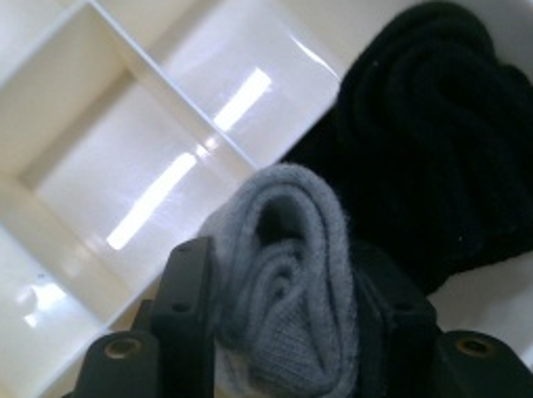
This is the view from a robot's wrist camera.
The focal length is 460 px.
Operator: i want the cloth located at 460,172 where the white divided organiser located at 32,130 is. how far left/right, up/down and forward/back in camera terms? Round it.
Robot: Left by 11 cm, up by 2 cm, forward by 5 cm
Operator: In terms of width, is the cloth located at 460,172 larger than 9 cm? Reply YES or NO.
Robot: NO
